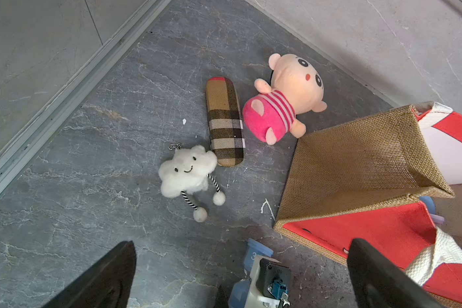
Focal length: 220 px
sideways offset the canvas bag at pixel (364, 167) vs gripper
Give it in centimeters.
Right: 17.2 cm
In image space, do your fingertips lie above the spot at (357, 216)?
No
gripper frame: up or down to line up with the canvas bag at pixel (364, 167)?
Down
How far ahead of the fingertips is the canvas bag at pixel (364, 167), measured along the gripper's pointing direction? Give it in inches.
About 7.6 in
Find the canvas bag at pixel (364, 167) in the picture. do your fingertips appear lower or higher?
Lower
